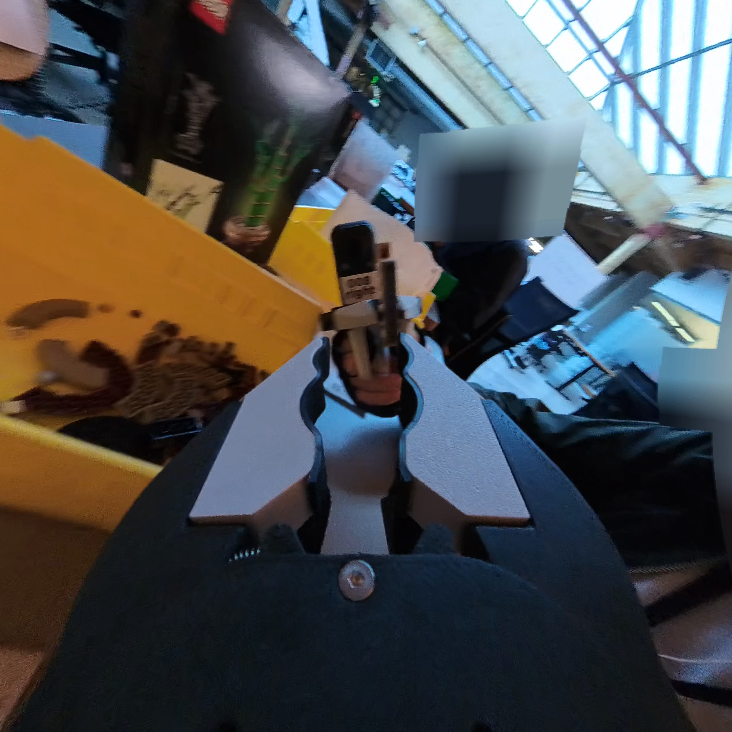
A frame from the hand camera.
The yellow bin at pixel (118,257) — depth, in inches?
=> 10.7 in
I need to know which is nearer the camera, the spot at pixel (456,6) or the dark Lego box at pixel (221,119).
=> The dark Lego box at pixel (221,119)
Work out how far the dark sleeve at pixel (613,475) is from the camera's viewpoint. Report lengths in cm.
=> 37.8 cm
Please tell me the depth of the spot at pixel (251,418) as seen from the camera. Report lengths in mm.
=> 88 mm
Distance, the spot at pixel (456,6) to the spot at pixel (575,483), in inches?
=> 252.8 in
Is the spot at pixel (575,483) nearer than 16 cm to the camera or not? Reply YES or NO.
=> NO
